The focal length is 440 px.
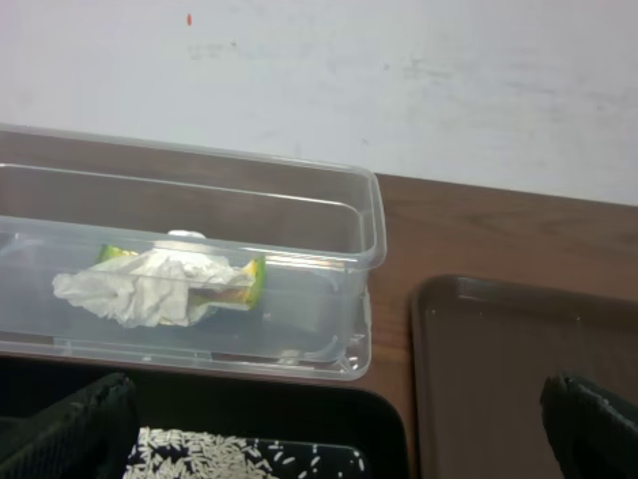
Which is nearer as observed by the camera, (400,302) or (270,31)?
(400,302)

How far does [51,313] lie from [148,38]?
1.274 ft

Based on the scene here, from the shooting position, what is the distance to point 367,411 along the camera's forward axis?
9.70 inches

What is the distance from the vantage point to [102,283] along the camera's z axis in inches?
10.95

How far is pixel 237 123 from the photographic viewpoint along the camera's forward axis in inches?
23.43

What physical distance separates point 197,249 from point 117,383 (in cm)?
16.1

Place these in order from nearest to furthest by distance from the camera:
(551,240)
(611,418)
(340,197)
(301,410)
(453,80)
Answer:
(611,418) → (301,410) → (340,197) → (551,240) → (453,80)

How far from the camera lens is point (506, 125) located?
1.890ft

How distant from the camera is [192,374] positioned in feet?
0.805

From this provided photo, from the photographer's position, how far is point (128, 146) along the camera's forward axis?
1.157 ft

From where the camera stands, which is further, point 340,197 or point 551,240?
point 551,240

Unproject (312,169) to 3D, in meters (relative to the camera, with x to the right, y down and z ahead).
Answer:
(-0.005, -0.056, 0.352)

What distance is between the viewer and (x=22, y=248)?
0.871 feet

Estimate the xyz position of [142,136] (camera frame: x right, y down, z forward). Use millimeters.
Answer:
(-240, -140, 612)

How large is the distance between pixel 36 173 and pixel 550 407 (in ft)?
1.322

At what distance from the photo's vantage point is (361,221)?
330 millimetres

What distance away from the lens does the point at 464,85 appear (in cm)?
55.3

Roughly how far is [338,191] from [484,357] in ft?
0.566

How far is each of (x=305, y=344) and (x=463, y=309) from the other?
153mm

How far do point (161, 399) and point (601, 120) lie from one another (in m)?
0.612

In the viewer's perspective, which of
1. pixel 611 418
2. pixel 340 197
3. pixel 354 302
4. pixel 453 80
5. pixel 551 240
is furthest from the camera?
pixel 453 80

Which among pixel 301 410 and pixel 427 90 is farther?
pixel 427 90

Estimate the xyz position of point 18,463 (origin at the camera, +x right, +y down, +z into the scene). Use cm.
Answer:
(-4.4, 3.3, 6.7)
